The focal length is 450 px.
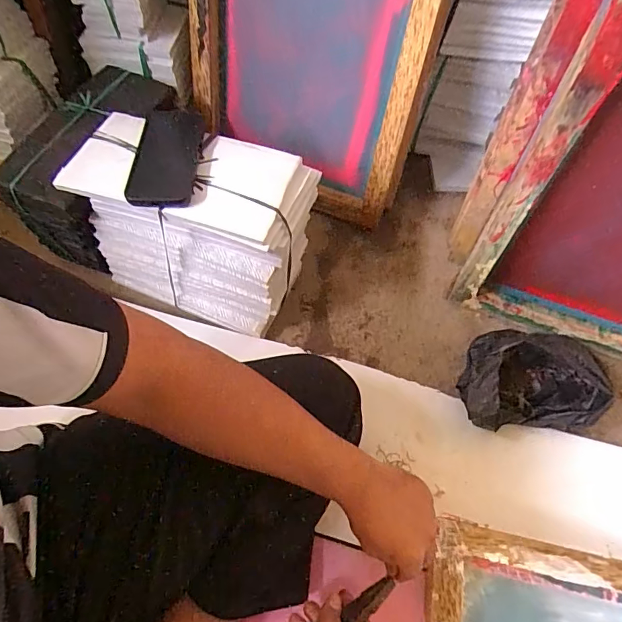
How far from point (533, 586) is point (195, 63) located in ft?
3.057

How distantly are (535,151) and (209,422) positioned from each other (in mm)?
451

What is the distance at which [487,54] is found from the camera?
2.299ft

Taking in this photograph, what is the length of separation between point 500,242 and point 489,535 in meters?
0.381

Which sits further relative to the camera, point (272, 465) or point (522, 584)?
point (522, 584)

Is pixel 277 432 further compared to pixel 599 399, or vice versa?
pixel 599 399

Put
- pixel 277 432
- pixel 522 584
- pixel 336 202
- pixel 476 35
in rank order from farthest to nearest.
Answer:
pixel 336 202
pixel 476 35
pixel 522 584
pixel 277 432

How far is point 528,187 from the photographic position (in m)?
0.534

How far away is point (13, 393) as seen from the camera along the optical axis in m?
0.307

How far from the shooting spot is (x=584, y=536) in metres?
0.584

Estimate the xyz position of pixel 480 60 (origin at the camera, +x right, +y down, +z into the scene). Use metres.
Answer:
(0.271, -0.400, 0.712)

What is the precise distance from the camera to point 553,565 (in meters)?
0.537

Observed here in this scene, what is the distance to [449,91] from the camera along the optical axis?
0.782 m

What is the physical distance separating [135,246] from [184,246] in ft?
0.293

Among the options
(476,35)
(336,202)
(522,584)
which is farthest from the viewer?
(336,202)

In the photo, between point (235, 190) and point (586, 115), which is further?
point (235, 190)

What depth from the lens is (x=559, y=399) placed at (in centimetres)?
62.5

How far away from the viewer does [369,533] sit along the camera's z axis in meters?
0.447

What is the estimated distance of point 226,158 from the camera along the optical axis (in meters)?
0.592

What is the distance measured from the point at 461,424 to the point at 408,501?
0.790 feet

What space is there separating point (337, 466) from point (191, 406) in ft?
0.512

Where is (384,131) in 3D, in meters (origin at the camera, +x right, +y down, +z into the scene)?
(0.116, -0.281, 0.700)

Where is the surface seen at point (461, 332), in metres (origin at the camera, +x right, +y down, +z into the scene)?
(0.251, 0.036, 0.742)
